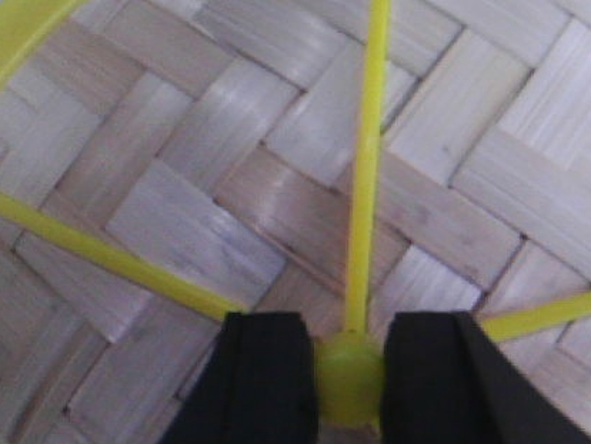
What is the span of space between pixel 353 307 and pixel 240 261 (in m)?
0.023

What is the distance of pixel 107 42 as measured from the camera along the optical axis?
150 millimetres

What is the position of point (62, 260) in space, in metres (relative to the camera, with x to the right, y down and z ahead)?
(-0.045, 0.007, 0.142)

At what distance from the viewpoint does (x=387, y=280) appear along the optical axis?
0.433ft

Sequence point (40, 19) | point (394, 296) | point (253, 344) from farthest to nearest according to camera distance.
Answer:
point (40, 19) > point (394, 296) > point (253, 344)

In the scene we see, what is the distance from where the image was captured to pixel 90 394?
5.35 inches

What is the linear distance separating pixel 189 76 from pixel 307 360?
2.68 inches

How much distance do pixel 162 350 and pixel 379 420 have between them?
4.3cm

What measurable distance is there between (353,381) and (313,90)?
0.187ft

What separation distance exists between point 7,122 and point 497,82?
102 mm

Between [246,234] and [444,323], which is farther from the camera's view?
[246,234]

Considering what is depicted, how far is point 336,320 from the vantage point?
5.14 inches

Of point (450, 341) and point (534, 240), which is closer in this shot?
point (450, 341)

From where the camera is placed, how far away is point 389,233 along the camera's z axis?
13.3 centimetres

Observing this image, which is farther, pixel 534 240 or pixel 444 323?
pixel 534 240

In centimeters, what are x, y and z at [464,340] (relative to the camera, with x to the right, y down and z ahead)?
(2.5, 1.7, 10.2)

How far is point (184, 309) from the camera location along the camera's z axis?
0.443 feet

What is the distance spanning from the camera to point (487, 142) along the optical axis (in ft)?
0.447

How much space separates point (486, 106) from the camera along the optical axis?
0.138 metres

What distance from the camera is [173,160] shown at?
141mm

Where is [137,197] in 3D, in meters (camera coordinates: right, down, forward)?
(-0.031, -0.005, 0.141)

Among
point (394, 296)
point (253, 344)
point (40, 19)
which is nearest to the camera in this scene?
point (253, 344)
